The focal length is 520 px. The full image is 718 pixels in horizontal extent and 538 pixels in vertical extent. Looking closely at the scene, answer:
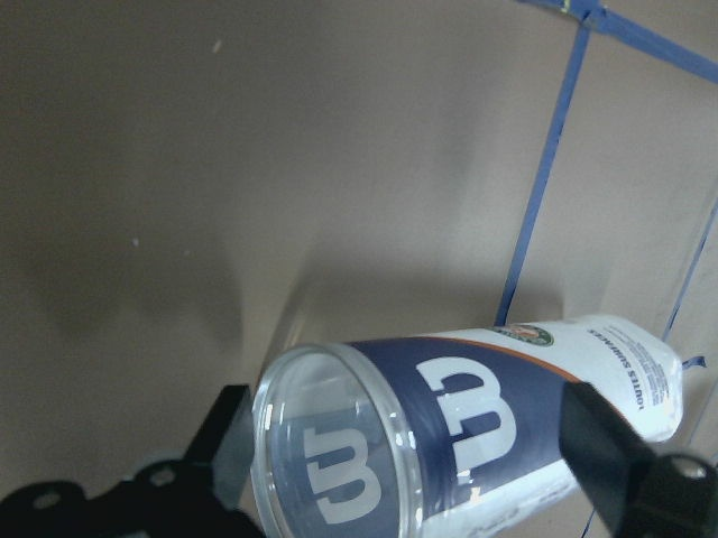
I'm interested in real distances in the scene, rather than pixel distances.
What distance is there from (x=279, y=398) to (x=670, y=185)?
0.298m

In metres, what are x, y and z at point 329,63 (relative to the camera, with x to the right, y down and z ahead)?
(-0.010, -0.064, 0.159)

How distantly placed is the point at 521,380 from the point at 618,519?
0.067 m

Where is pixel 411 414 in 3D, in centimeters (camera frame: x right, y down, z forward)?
(1.4, 4.0, 14.5)

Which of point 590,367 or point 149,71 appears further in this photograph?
point 590,367

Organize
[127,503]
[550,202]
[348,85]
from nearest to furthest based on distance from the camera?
[127,503] < [348,85] < [550,202]

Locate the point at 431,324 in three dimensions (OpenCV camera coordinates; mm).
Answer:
(31, 24, 229)

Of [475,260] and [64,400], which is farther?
[475,260]

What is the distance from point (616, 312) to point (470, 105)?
0.212 m

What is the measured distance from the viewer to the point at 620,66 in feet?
0.855

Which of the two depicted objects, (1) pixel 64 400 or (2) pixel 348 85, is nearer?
(1) pixel 64 400

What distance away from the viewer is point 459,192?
215mm

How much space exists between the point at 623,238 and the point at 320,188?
0.751 ft

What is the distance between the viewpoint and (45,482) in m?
0.097

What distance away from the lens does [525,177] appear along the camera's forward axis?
0.786 feet

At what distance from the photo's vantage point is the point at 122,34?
0.403 ft

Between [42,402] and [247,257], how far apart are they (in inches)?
2.65

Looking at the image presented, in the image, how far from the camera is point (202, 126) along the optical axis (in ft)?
0.463

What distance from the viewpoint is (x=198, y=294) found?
15.5 cm

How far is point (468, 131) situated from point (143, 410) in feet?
0.506

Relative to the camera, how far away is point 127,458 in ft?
0.518

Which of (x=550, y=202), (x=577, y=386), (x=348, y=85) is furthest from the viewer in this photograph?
(x=550, y=202)

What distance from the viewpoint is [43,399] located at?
137mm
